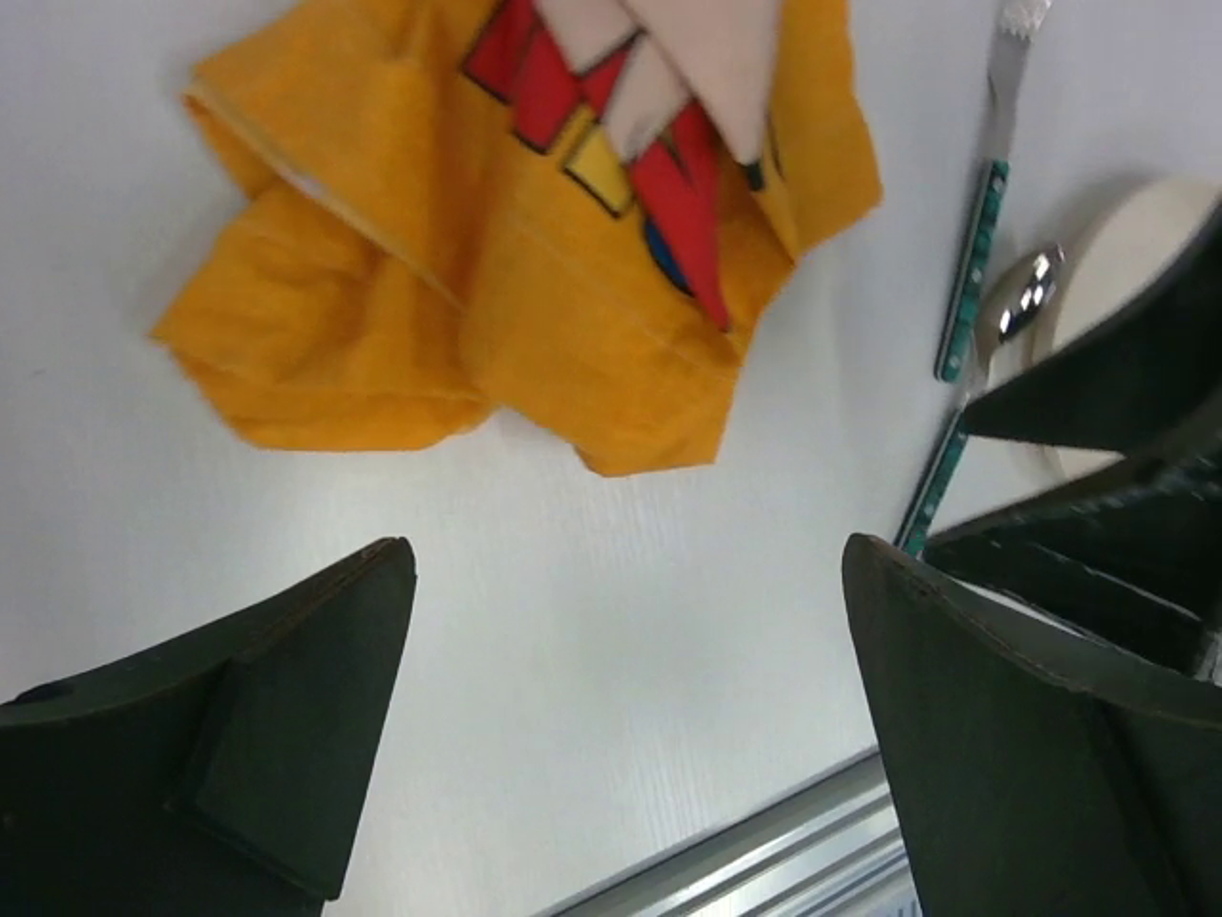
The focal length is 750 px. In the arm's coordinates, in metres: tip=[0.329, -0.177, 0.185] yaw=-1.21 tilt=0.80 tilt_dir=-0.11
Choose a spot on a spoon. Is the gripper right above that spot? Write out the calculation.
Spoon: at (1024, 291)
Where the gripper would land: (452, 442)
Offset right in the picture ≈ 0.304 m
Offset up in the picture ≈ 0.063 m
Picture right, in the arm's axes = (cos(yaw), sin(yaw)) = (cos(-1.21), sin(-1.21)) = (0.353, -0.936)
Picture up, in the arm's axes = (-sin(yaw), cos(yaw)) = (0.936, 0.353)
Move = offset right · picture right + offset up · picture up = 0.304 · (0.353, -0.936) + 0.063 · (0.936, 0.353) = (0.166, -0.262) m
Goal = tip + move = (0.329, -0.177) + (0.166, -0.262) = (0.495, -0.439) m
Length of the move = √(0.166² + (-0.262)²) = 0.310 m
Lined up (within 0.02 m)? 0.310 ≥ 0.02, so no
